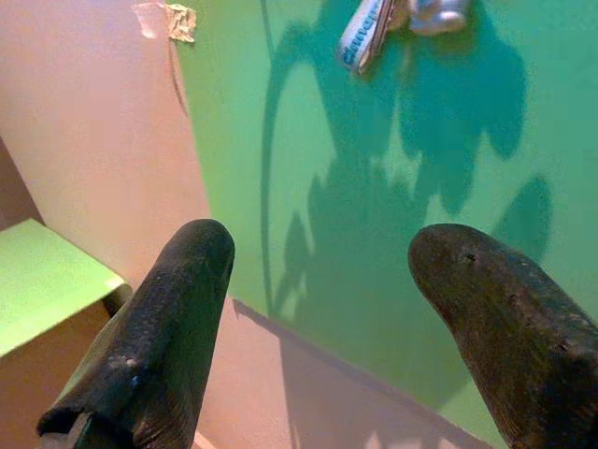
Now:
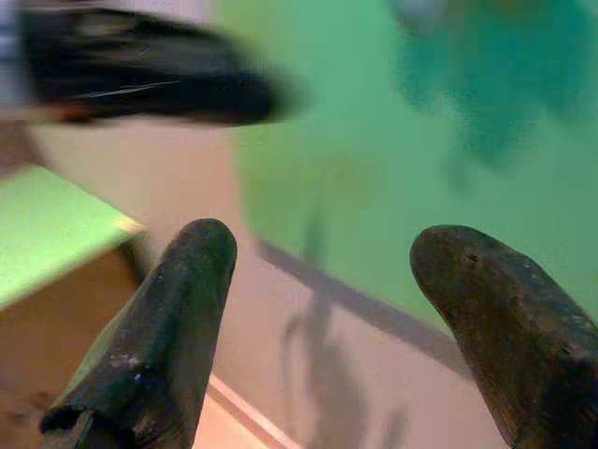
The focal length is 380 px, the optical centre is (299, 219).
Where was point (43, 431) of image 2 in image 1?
on the gripper
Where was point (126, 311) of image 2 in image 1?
on the gripper
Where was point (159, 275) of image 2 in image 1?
on the gripper
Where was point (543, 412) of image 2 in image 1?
on the gripper
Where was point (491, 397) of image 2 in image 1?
on the gripper
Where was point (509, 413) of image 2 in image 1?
on the gripper
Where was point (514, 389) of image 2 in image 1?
on the gripper
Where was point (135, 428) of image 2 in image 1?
on the gripper
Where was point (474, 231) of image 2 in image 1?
on the gripper
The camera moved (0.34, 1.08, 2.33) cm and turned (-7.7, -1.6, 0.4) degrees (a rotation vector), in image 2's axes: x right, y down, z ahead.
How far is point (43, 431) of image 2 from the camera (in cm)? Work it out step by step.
Match in image 1: it moves with the camera, so can't triangulate
Depth: about 5.2 cm
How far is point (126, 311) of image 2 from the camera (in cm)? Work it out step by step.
Match in image 1: it moves with the camera, so can't triangulate
Depth: about 6.4 cm
